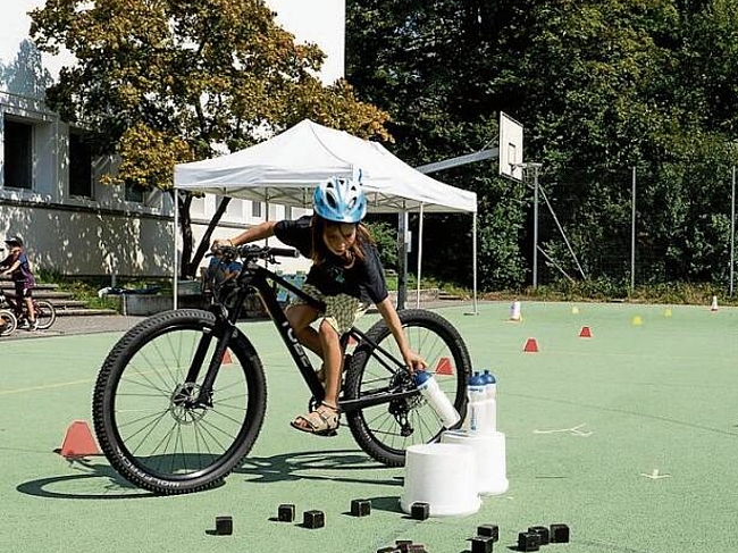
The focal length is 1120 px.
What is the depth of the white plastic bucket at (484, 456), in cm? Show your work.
Endpoints: (440, 440), (505, 441)
Real size ≈ 28.4 cm
Apparent size = √((505 - 440)² + (441 - 440)²) = 65 px
Distance = focal length · real size / apparent size = 1120 · 28.4 / 65 = 489.4 cm
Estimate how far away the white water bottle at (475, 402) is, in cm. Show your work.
Endpoints: (475, 371), (475, 432)
Real size ≈ 26.9 cm
Apparent size = 432 - 371 = 61 px
Distance = focal length · real size / apparent size = 1120 · 26.9 / 61 = 493.9 cm
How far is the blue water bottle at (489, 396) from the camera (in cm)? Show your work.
Endpoints: (488, 370), (491, 431)
Real size ≈ 27.5 cm
Apparent size = √((491 - 488)² + (431 - 370)²) = 61 px
Distance = focal length · real size / apparent size = 1120 · 27.5 / 61 = 504.9 cm
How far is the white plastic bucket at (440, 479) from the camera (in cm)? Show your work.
Endpoints: (400, 499), (481, 500)
Real size ≈ 32.3 cm
Apparent size = √((481 - 400)² + (500 - 499)²) = 81 px
Distance = focal length · real size / apparent size = 1120 · 32.3 / 81 = 446.6 cm
